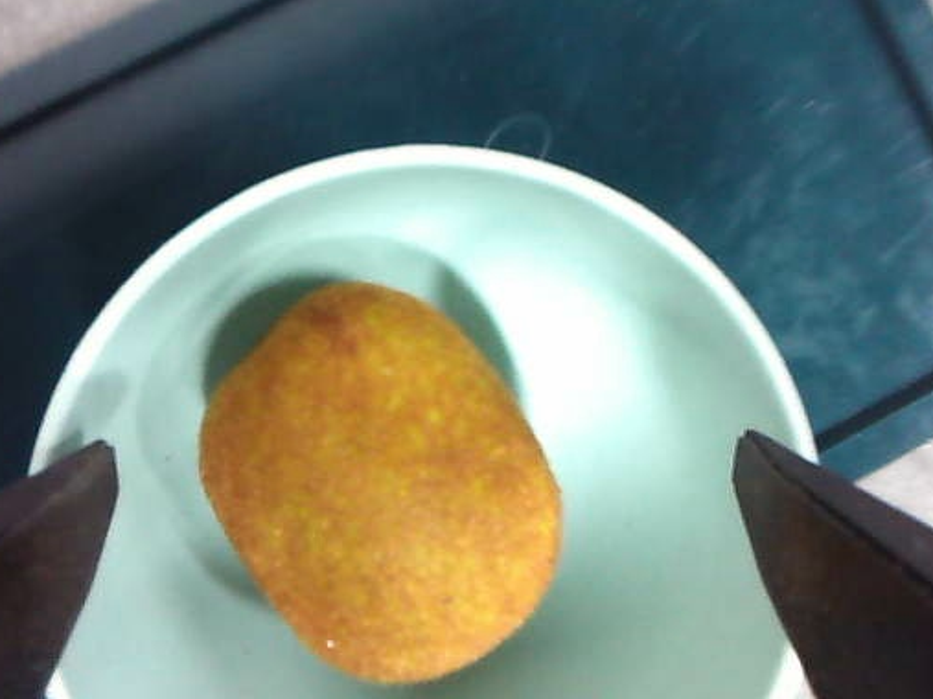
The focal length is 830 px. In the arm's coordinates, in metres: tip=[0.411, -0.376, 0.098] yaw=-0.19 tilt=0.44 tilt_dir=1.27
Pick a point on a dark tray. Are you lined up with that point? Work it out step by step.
Dark tray: pixel (378, 54)
Going straight down, the gripper lands at: (429, 439)
Error right in the image ~ -0.009 m
Error up in the image ~ 0.082 m
Image right, in the arm's axes = (cos(yaw), sin(yaw)) = (cos(-0.19), sin(-0.19)) = (0.982, -0.189)
Image up, in the arm's axes = (-sin(yaw), cos(yaw)) = (0.189, 0.982)
Move = error right * image right + error up * image up = -0.009 * (0.982, -0.189) + 0.082 * (0.189, 0.982) = (0.007, 0.082) m
New position = tip + move = (0.411, -0.376) + (0.007, 0.082) = (0.418, -0.294) m
Distance to move = sqrt(0.007**2 + 0.082**2) = 0.082 m
Lined up (within 0.02 m)? 0.082 >= 0.02, so no
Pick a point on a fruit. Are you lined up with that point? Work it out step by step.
Fruit: pixel (378, 482)
Going straight down, the gripper lands at: (429, 439)
Error right in the image ~ -0.009 m
Error up in the image ~ -0.007 m
Image right, in the arm's axes = (cos(yaw), sin(yaw)) = (cos(-0.19), sin(-0.19)) = (0.982, -0.189)
Image up, in the arm's axes = (-sin(yaw), cos(yaw)) = (0.189, 0.982)
Move = error right * image right + error up * image up = -0.009 * (0.982, -0.189) + (-0.007) * (0.189, 0.982) = (-0.010, -0.005) m
New position = tip + move = (0.411, -0.376) + (-0.010, -0.005) = (0.401, -0.381) m
Distance to move = sqrt((-0.010)**2 + (-0.005)**2) = 0.011 m
Lined up (within 0.02 m)? 0.011 < 0.02, so yes
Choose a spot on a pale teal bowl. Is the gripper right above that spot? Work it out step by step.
Pale teal bowl: pixel (656, 370)
Going straight down, the gripper lands at: (429, 439)
Error right in the image ~ 0.046 m
Error up in the image ~ 0.011 m
Image right, in the arm's axes = (cos(yaw), sin(yaw)) = (cos(-0.19), sin(-0.19)) = (0.982, -0.189)
Image up, in the arm's axes = (-sin(yaw), cos(yaw)) = (0.189, 0.982)
Move = error right * image right + error up * image up = 0.046 * (0.982, -0.189) + 0.011 * (0.189, 0.982) = (0.047, 0.002) m
New position = tip + move = (0.411, -0.376) + (0.047, 0.002) = (0.458, -0.374) m
Distance to move = sqrt(0.047**2 + 0.002**2) = 0.047 m
Lined up (within 0.02 m)? 0.047 >= 0.02, so no
